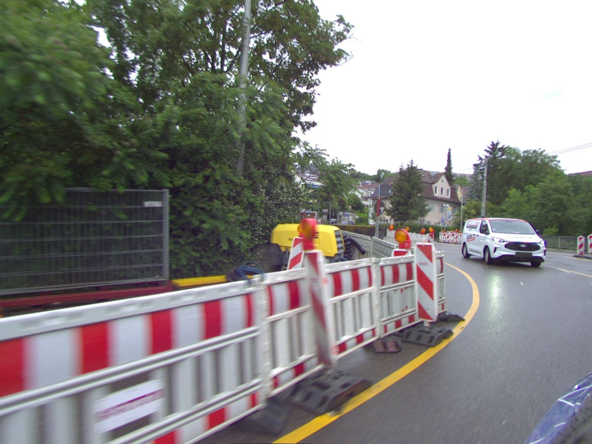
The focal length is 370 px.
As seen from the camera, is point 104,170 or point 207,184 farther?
point 207,184

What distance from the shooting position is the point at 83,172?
23.0ft

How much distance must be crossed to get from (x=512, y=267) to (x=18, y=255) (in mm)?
15261

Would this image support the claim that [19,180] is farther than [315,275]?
No

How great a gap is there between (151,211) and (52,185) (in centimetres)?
207

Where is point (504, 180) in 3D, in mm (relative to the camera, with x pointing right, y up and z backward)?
(37673, 7351, -68794)

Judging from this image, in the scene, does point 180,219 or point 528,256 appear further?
point 528,256

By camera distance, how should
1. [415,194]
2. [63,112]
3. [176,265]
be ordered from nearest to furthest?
[63,112] → [176,265] → [415,194]

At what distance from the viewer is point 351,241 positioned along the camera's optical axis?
1137 cm

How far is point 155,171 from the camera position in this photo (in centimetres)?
741

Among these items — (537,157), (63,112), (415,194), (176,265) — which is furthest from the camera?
(537,157)

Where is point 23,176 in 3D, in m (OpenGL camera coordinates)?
(-4.67, 0.75, -6.02)

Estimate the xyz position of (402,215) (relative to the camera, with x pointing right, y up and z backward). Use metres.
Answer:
(16.99, 1.05, -60.10)

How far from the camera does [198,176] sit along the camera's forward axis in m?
9.36

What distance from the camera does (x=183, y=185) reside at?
8559 mm

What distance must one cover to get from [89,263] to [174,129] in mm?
3477

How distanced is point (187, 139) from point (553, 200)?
223 ft

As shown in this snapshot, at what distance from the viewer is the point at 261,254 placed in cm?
1038

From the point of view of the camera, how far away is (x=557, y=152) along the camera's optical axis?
7426cm

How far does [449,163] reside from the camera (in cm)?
7884

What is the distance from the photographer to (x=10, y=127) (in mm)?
6192

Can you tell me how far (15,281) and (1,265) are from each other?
3.47 ft

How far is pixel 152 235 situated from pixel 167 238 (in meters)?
0.93
